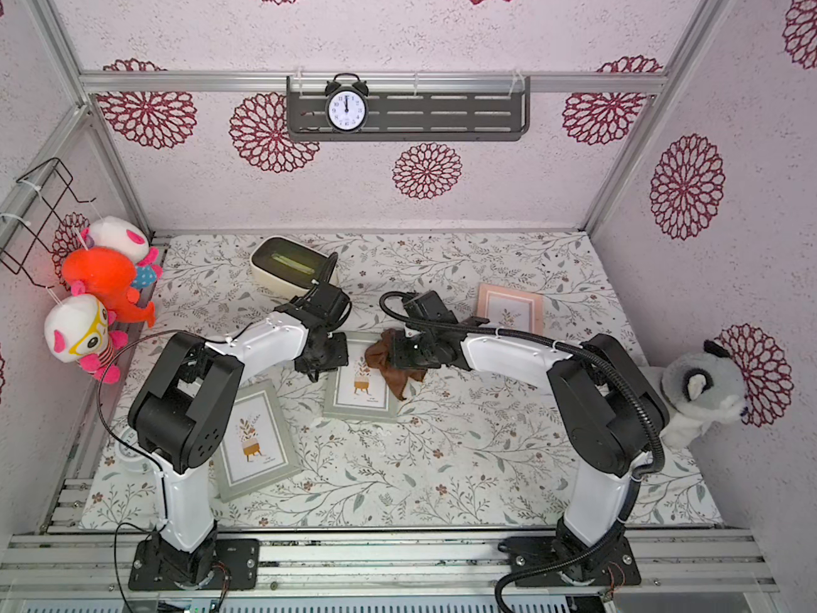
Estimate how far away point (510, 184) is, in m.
1.173
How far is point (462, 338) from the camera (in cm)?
69.3
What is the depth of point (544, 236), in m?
1.236
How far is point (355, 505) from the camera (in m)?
0.816
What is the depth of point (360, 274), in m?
1.154
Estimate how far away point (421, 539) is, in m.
0.788
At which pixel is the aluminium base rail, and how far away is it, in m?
(291, 560), 0.767 m
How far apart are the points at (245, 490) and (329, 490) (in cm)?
14.8
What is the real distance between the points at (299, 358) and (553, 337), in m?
0.632
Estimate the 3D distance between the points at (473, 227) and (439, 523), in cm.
75.9
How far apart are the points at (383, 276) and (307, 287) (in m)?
0.213
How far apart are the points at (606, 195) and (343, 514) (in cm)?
96.7
